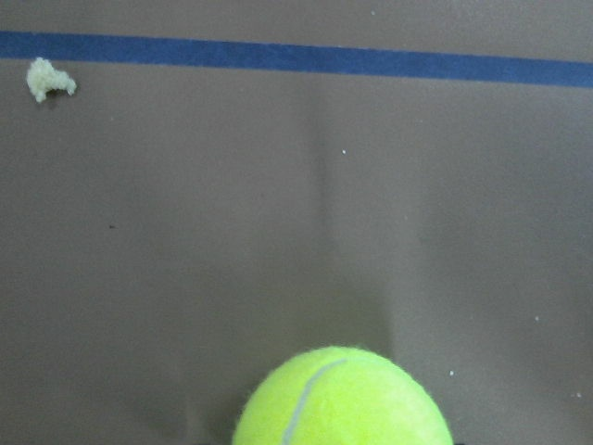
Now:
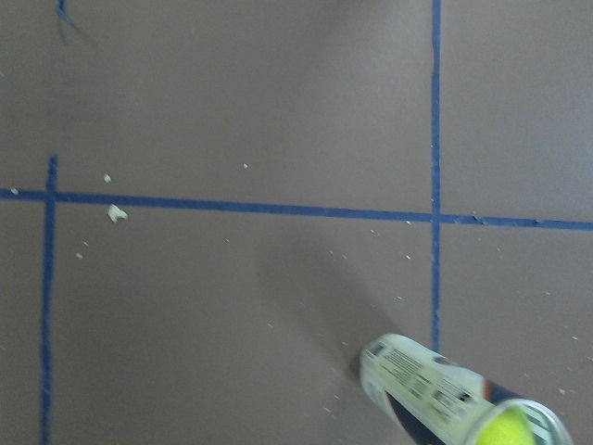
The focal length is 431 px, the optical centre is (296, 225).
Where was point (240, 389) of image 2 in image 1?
out of view
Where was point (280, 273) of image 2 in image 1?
[480, 242]
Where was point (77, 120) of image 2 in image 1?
out of view
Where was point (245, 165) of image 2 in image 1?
out of view
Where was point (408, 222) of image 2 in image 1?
out of view
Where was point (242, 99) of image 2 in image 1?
out of view
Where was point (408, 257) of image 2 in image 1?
out of view
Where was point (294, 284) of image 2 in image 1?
[516, 269]
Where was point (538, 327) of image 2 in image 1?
out of view
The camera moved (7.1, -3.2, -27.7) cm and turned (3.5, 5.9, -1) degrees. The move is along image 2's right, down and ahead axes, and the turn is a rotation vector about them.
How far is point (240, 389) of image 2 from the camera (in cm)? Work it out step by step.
Same point in image 1: out of view, so can't triangulate
Estimated depth ≈ 43.8 cm
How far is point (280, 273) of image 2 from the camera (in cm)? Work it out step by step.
Same point in image 1: (480, 242)
Lens distortion: small
With the camera's turn undone = (480, 242) rotated by (-3.5, -5.9, 1) degrees = (430, 270)
Parallax in x = 430 − 280 = 150 px
Pixels from centre = 430 − 296 = 134 px
Depth = (focal length × move right − pixels from centre × move ahead) ÷ parallax = (431 × 7.1 − 134 × (-27.7)) ÷ 150 = (3060.1 − (-3711.8)) ÷ 150 = 6771.9 ÷ 150 = 45.1 cm
